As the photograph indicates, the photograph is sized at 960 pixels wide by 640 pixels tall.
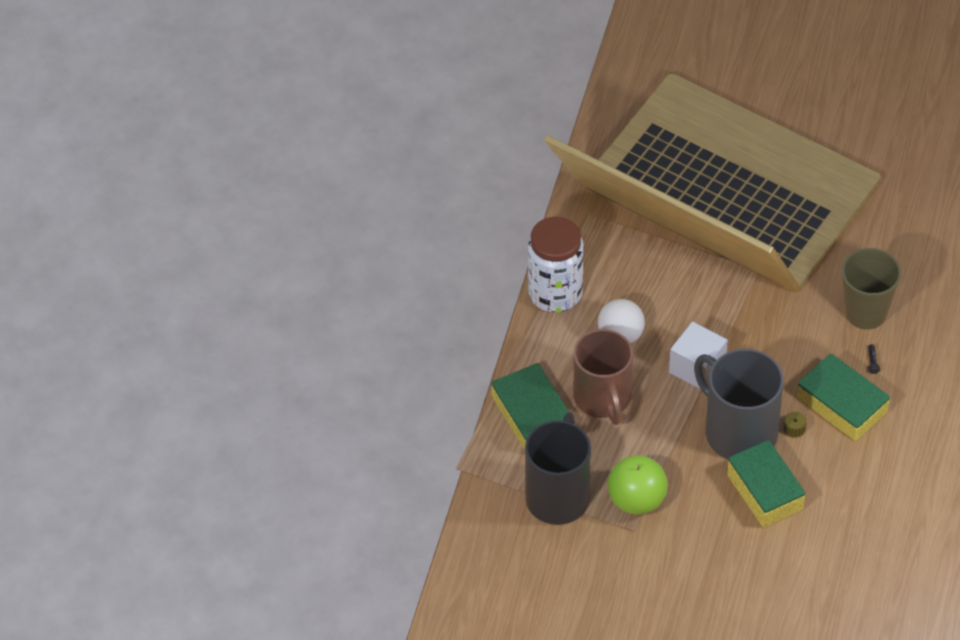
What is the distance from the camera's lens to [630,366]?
412.0 centimetres

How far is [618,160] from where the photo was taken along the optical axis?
14.410 ft

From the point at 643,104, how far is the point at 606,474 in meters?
0.567

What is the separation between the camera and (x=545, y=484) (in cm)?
401.7

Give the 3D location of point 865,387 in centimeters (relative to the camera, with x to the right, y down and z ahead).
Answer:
(46.3, 8.1, 415.5)

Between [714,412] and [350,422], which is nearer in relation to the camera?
[714,412]

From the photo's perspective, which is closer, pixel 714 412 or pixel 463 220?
pixel 714 412

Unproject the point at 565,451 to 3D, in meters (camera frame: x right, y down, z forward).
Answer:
(0.101, 0.155, 4.085)

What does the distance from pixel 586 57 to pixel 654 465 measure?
1.388 meters

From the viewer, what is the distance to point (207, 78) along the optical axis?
5307mm

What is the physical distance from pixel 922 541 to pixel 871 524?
0.063 meters

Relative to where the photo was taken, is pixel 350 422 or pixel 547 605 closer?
pixel 547 605

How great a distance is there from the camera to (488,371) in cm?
497.6

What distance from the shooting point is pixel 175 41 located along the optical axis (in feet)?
17.560

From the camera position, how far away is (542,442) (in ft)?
13.334

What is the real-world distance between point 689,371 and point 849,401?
196mm

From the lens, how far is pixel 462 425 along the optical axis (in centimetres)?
492.1
